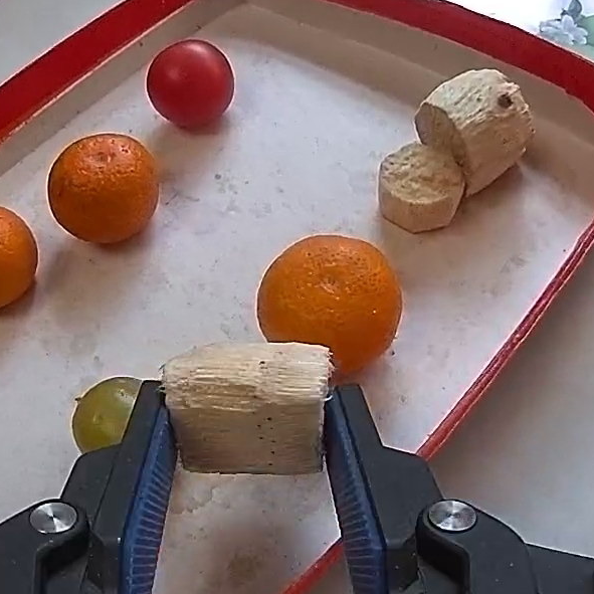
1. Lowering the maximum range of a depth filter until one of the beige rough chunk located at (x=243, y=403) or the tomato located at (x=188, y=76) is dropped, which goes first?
the tomato
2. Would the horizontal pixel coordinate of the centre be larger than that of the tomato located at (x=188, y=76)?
yes
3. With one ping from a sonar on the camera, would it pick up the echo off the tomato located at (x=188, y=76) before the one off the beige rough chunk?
no
